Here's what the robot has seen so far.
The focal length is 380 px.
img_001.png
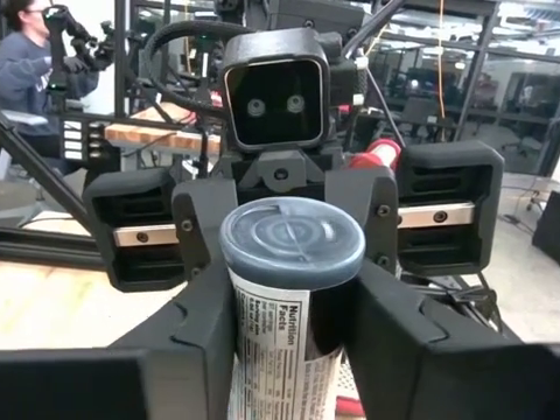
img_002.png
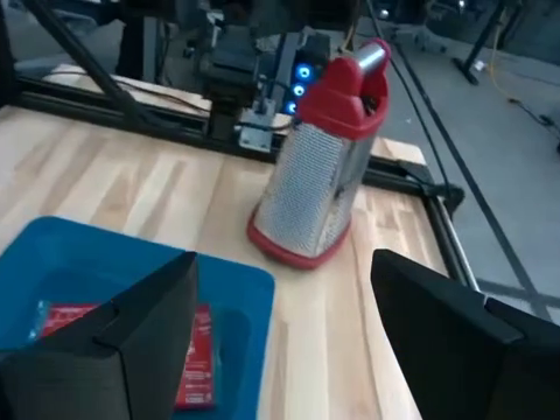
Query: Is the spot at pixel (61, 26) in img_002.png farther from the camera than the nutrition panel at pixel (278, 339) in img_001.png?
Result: Yes.
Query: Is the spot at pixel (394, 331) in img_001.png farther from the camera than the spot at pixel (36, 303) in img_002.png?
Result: No.
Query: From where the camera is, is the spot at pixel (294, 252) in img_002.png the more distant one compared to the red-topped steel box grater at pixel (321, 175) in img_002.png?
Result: Yes.
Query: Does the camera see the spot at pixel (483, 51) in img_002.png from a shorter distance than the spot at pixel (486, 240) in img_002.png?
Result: No.
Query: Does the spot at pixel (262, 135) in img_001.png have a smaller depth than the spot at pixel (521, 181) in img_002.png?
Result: Yes.
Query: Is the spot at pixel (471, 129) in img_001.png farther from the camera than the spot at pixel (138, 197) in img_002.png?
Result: Yes.
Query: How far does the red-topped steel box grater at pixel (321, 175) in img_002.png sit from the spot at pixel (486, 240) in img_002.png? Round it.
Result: 191 cm.
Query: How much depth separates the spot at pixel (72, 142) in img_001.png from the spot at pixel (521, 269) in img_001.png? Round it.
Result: 115 cm.
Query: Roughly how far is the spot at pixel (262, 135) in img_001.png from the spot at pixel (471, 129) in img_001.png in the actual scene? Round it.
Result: 512 cm.
